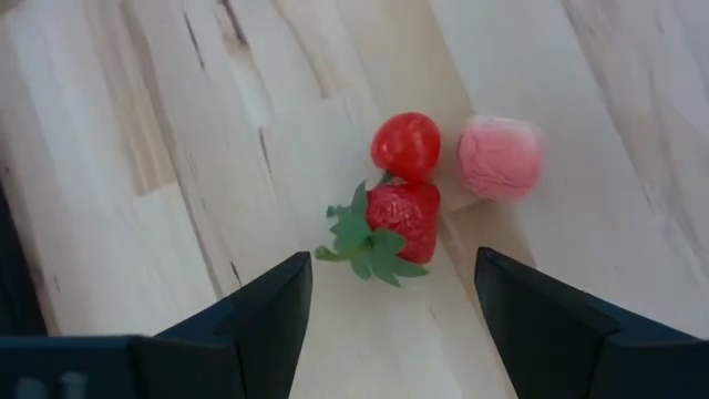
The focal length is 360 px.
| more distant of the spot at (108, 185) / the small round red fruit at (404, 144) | The spot at (108, 185). |
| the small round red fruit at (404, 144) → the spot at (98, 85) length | 15.7 centimetres. |
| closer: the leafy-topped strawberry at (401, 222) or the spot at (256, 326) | The spot at (256, 326). |
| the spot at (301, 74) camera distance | 15.3 centimetres. |
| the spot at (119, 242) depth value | 17.0 centimetres. |
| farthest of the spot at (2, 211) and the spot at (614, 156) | The spot at (2, 211). |
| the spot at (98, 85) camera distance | 17.4 centimetres. |
